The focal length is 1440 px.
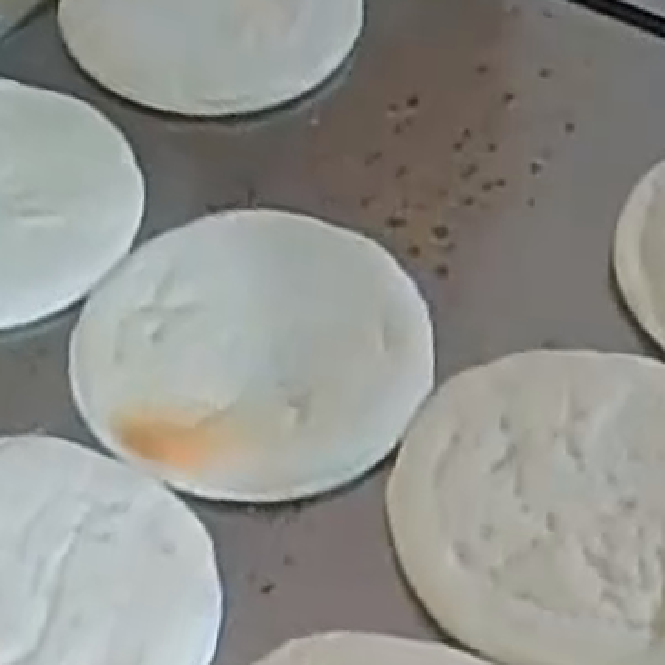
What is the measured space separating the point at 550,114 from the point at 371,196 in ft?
0.475

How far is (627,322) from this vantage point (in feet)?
2.730

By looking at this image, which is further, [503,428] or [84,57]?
[84,57]

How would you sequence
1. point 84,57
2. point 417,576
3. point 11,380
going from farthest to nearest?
point 84,57 > point 11,380 > point 417,576

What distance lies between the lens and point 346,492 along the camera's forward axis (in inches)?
29.62

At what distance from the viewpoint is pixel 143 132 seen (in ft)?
3.025

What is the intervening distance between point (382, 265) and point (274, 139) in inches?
4.96

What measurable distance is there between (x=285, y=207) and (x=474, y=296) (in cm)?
12.7

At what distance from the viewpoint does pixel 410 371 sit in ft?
2.616

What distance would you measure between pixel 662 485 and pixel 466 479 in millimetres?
98

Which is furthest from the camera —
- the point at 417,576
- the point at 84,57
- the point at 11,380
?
the point at 84,57

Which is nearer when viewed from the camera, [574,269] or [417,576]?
[417,576]

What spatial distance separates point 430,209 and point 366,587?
0.272 m

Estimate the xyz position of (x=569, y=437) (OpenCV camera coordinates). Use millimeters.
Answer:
(123, 55, 757)

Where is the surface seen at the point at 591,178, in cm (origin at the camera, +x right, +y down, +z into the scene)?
(16.2, -9.7, 91.5)

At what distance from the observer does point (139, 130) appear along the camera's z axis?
92.2 cm

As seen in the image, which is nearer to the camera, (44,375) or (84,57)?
(44,375)

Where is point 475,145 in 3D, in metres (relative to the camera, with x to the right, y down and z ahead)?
(0.091, -0.120, 0.931)

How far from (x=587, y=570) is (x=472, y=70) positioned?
15.18 inches

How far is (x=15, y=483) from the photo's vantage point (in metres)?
0.734

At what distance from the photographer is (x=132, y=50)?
949mm

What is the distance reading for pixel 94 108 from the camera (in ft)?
3.025

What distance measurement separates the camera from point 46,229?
85.3 centimetres
